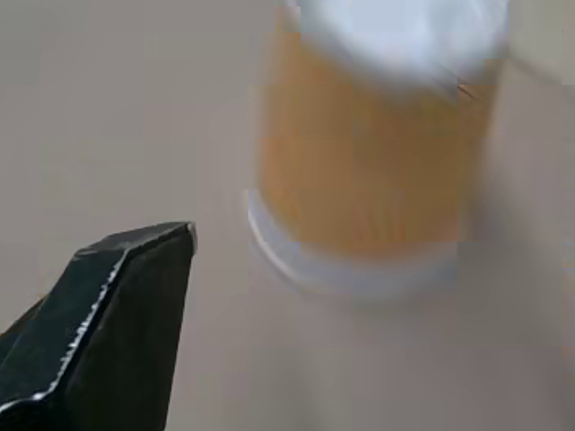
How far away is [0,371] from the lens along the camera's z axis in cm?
6.2

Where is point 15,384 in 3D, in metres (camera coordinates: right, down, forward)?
(-0.024, 0.015, 0.060)

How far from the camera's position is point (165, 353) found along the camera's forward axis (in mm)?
87

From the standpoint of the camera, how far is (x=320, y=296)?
0.207m

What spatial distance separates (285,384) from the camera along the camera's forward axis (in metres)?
0.190

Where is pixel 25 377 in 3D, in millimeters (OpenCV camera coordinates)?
(-24, 15, 61)

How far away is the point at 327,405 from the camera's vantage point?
0.611 ft

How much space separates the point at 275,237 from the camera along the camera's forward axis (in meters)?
0.219

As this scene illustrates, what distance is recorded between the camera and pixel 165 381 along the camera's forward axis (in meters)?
0.088

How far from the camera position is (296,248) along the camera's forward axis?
0.215 m

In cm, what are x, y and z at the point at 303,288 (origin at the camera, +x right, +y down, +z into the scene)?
(0.5, 2.3, 20.9)

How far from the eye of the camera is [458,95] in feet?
0.500
